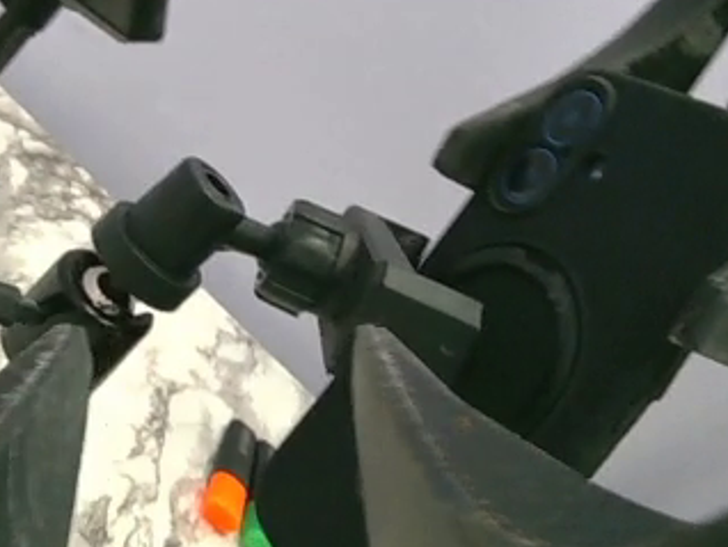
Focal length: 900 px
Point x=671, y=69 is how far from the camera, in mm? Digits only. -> 265
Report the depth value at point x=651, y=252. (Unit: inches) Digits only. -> 7.8
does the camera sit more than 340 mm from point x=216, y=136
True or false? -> True.
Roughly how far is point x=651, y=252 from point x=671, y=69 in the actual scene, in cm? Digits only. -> 9.0
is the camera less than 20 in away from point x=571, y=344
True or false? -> True.
